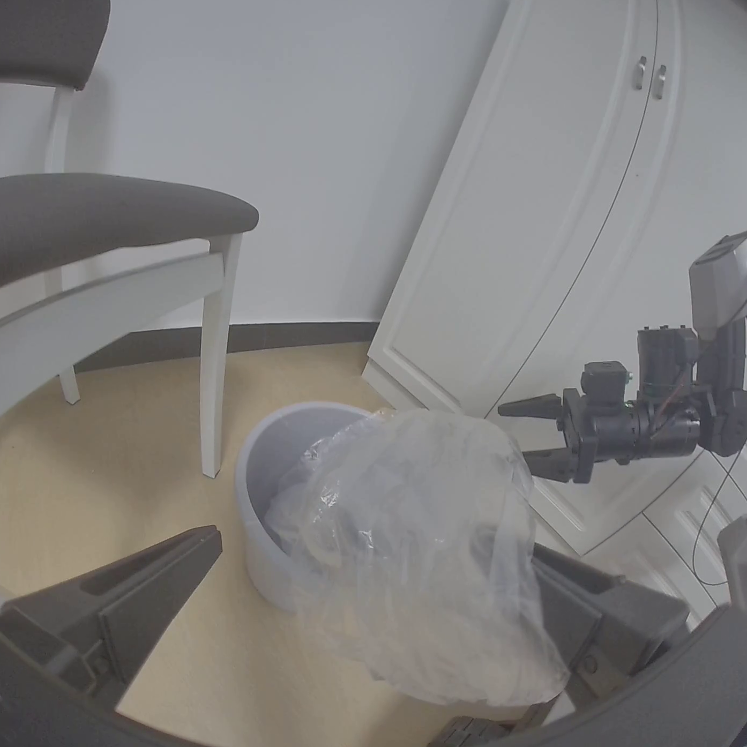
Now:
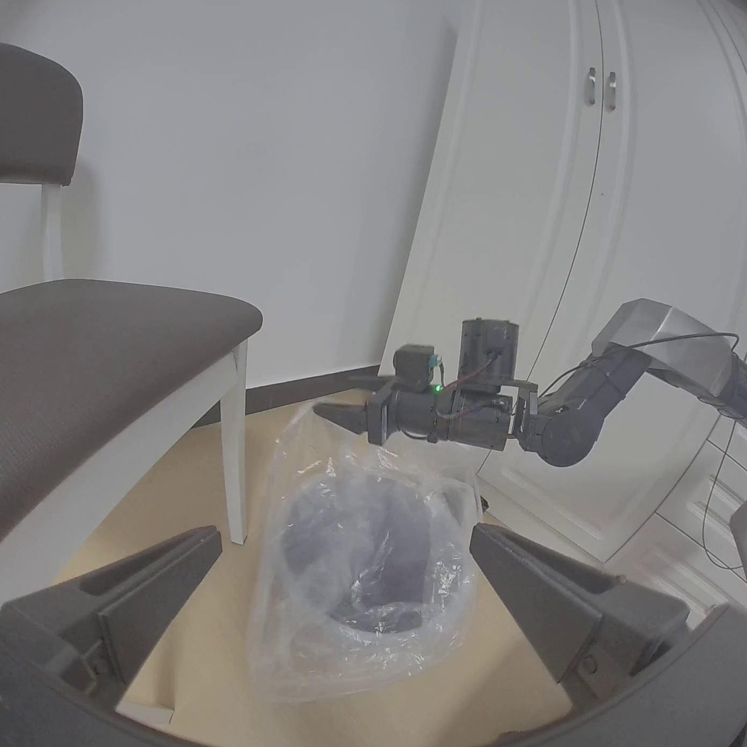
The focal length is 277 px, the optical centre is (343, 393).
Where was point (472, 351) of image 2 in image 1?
moved
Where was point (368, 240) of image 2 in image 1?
[387, 189]
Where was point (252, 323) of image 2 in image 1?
[246, 218]
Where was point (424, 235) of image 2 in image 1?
[446, 188]
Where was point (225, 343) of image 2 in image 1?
[214, 226]
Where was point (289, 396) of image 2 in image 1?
[282, 339]
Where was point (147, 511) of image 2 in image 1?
[119, 435]
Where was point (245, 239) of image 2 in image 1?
[257, 165]
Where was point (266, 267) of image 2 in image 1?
[276, 198]
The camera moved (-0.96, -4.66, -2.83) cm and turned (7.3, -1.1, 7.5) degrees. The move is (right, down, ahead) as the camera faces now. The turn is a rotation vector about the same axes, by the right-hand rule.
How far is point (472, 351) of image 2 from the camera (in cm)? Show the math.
Match in image 1: it moved, so can't triangulate
Depth: about 25.0 cm
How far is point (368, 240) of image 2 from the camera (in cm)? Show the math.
Match in image 1: (387, 189)
Lens distortion: too large to triangulate
Depth: about 84.4 cm
